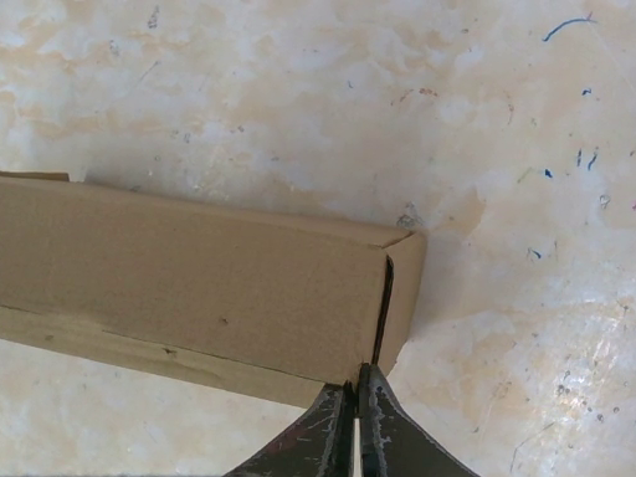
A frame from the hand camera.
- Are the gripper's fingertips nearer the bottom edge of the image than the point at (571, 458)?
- No.
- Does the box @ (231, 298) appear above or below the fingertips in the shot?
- Above.
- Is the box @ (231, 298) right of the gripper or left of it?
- Left.
